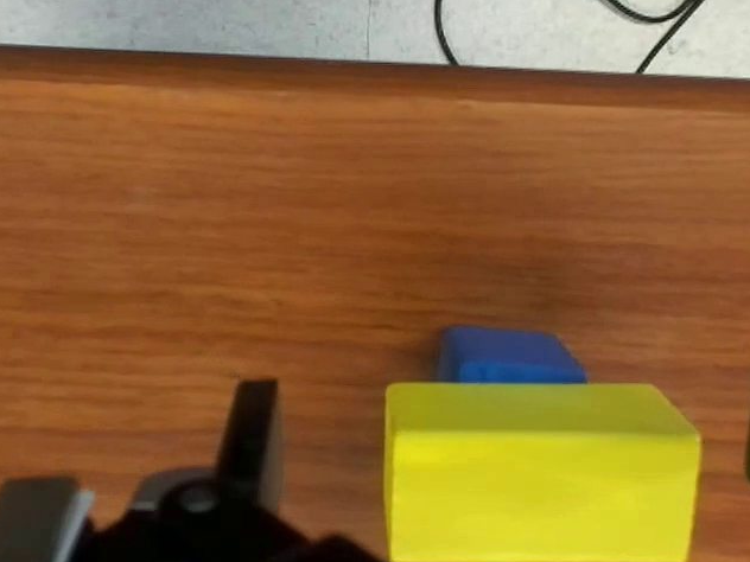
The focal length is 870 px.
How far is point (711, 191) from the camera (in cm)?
21.8
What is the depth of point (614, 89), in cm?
21.5
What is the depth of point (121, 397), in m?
0.230
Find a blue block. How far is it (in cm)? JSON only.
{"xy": [509, 356], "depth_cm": 20.4}
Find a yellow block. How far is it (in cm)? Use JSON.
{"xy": [539, 495], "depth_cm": 15.6}
